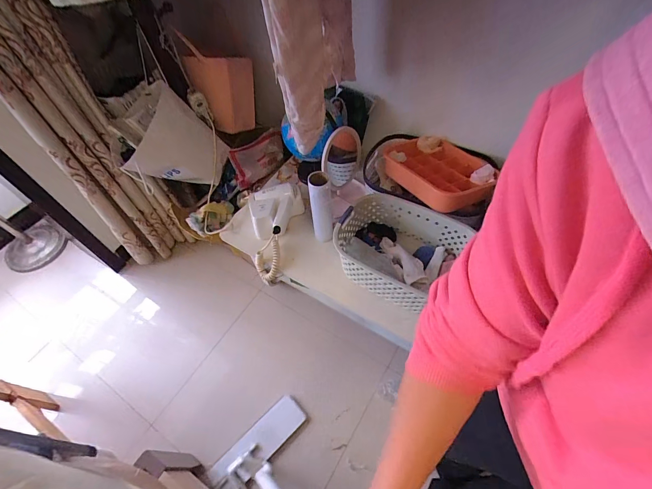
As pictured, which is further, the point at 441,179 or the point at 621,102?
the point at 441,179

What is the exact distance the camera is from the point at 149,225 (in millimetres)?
1354

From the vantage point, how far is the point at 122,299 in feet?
7.243

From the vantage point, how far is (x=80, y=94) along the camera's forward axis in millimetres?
955

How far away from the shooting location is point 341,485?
3.344ft

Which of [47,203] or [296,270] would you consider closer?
[296,270]

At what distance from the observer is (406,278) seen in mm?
854

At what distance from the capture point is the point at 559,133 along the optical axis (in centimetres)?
17.5

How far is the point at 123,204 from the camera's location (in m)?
1.232

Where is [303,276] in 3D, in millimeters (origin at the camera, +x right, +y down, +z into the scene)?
(-70, 100, 1022)

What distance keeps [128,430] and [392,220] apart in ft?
4.346

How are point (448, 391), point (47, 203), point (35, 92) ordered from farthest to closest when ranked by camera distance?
point (47, 203)
point (35, 92)
point (448, 391)

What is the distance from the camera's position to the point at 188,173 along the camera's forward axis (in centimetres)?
114.8

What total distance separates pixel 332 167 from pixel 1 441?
3.198ft

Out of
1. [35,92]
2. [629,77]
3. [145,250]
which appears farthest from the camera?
[145,250]

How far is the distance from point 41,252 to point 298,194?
137.0 centimetres

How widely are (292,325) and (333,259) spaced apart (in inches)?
18.20

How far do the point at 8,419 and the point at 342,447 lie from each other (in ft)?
3.328

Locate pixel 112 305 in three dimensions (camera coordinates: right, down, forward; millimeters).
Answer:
(-1435, 409, 2222)

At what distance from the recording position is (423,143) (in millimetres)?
1066

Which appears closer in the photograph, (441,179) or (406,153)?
(441,179)

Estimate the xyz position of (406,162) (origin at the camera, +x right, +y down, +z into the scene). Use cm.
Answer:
(23.8, -24.3, 98.0)

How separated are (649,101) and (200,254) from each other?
1654mm
